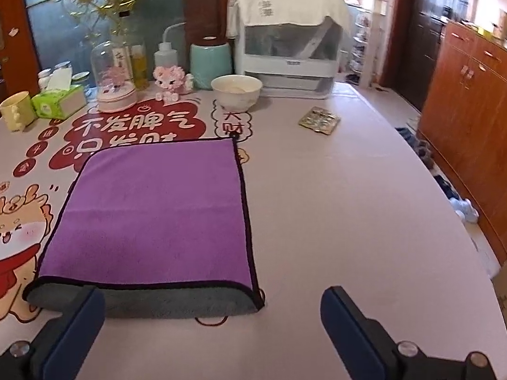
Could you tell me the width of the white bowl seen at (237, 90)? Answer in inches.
Around 3.8 inches, I'd say.
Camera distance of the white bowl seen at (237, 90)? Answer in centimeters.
I'd estimate 62.0 centimeters.
